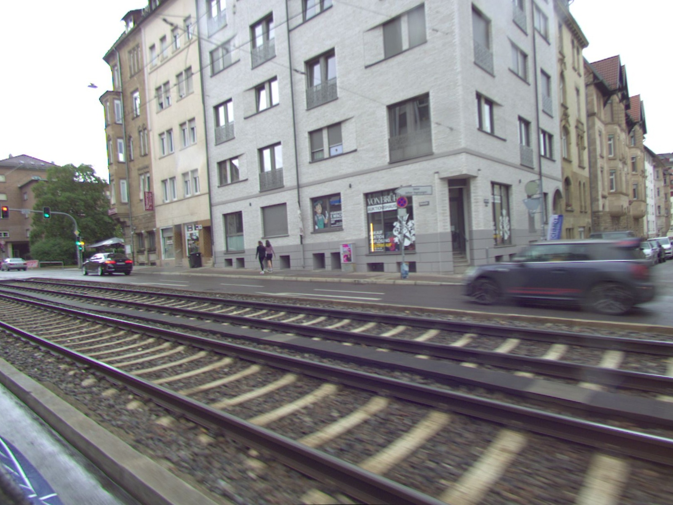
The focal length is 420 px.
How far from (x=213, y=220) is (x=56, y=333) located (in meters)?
19.9

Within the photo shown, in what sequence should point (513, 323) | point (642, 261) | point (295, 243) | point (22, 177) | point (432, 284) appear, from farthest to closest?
1. point (22, 177)
2. point (295, 243)
3. point (432, 284)
4. point (642, 261)
5. point (513, 323)

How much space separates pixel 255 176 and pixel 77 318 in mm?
15800

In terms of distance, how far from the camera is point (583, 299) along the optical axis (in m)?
7.86

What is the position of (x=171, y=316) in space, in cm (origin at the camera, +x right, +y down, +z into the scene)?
(-396, 150, 1022)

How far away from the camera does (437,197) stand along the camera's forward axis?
17014 millimetres

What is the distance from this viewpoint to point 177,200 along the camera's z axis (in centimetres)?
3178

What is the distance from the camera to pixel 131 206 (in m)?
37.3

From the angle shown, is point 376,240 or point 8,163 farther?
point 8,163

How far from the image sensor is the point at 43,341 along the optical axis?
7.10 metres

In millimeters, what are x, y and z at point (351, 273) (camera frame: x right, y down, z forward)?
(689, 958, 19985)

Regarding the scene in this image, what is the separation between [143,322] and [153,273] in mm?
21656

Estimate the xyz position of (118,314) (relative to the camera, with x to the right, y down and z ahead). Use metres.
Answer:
(-5.20, 1.44, 10.16)

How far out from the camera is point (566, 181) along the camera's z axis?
29.3 metres

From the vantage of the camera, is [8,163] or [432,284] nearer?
[432,284]

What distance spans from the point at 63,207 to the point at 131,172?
3368 centimetres

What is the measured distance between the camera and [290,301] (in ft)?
35.1

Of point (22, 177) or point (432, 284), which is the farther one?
point (22, 177)

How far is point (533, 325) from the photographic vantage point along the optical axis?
6586mm

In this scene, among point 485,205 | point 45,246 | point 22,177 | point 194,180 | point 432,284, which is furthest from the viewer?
point 22,177

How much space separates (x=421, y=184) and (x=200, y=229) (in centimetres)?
1808

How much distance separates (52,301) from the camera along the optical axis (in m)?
14.2

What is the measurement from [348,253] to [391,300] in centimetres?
947
